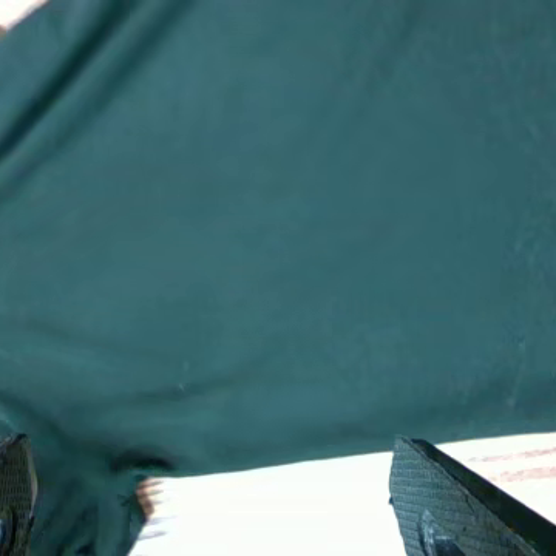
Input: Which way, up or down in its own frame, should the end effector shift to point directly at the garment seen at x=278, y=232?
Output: The gripper should go down.
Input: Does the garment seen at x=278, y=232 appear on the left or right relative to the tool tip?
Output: I'd say right.
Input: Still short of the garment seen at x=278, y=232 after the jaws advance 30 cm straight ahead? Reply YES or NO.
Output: NO
